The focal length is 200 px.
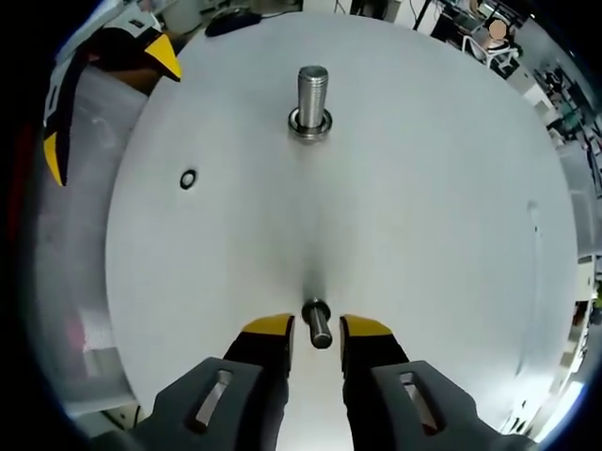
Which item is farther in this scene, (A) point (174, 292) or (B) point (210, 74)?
(B) point (210, 74)

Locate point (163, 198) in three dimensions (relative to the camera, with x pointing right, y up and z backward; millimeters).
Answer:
(-133, 28, -145)

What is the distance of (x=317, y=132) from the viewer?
140 mm

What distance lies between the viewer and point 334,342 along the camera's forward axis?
5.08 inches

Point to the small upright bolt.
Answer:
(317,322)

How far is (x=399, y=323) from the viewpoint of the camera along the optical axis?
0.435 ft

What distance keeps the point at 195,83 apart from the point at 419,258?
1.043 feet

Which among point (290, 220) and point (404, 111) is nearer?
point (290, 220)

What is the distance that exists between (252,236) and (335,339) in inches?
3.84

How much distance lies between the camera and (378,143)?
15.9 cm

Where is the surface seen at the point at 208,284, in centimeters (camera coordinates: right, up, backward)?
(-7.7, -4.2, -13.5)

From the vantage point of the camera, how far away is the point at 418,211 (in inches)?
5.86

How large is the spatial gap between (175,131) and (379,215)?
0.717 ft

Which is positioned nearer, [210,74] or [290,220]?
[290,220]

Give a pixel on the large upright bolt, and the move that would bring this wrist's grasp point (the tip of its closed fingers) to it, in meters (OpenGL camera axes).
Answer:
[312,92], offset (-0.002, 0.149, 0.020)

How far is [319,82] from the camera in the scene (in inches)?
3.79

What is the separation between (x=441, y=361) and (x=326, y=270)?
14.8 centimetres

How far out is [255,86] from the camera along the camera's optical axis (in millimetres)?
169

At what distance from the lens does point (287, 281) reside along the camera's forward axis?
0.14 metres
